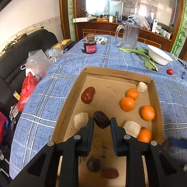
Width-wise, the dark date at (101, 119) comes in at 1.8 cm.
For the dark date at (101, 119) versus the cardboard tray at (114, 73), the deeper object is the cardboard tray.
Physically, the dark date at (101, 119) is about 2.8 cm in length.
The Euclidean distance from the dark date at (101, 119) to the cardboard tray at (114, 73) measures 16.5 cm.
